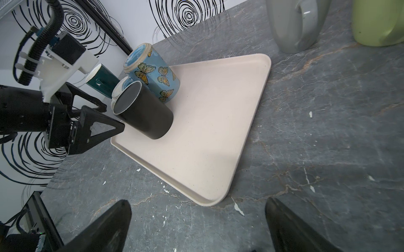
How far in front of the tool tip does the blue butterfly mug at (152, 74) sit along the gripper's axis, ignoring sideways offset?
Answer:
around 26.9cm
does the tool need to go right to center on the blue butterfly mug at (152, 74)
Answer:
no
